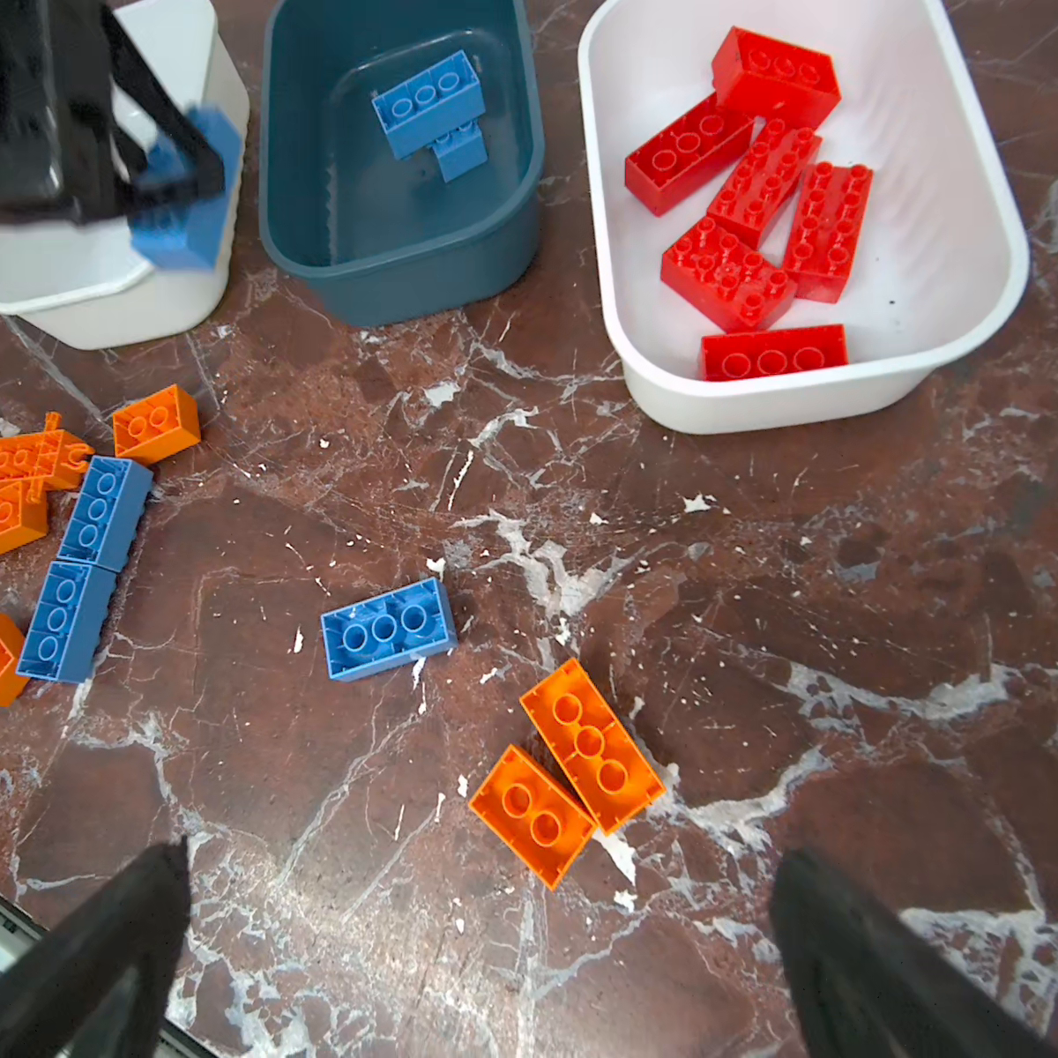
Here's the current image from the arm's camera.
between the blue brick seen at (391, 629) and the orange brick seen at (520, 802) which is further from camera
The blue brick
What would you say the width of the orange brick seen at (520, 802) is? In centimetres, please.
3.4 cm
